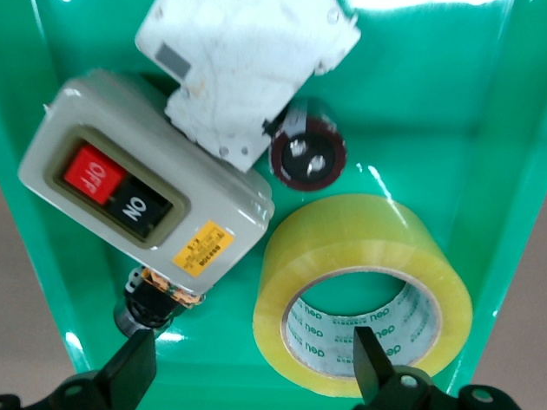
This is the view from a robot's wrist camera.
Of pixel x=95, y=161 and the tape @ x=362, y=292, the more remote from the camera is the tape @ x=362, y=292.
